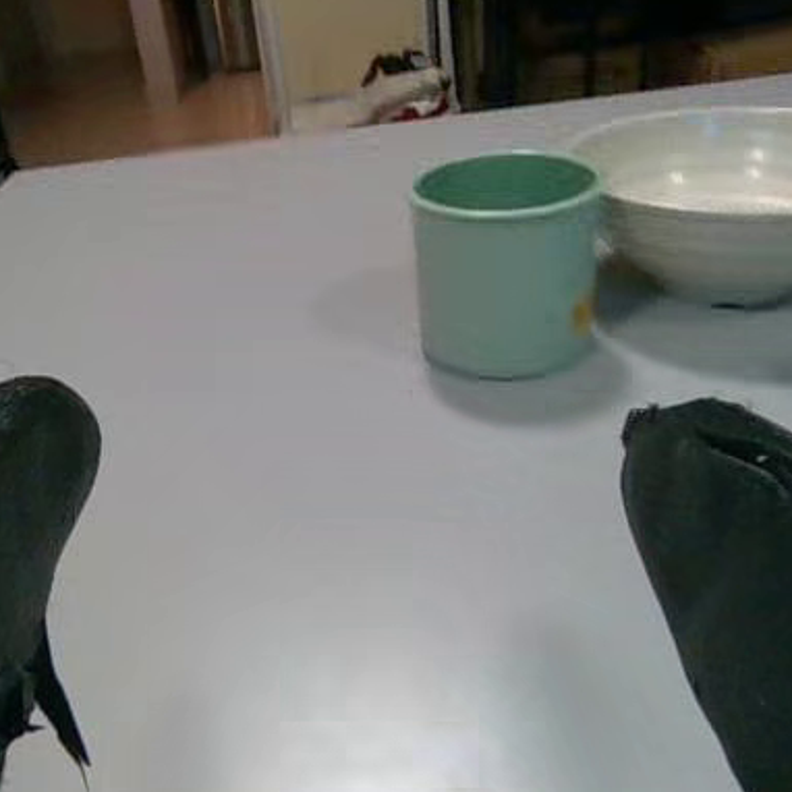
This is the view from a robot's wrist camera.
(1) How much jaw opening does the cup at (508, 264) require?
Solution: 76 mm
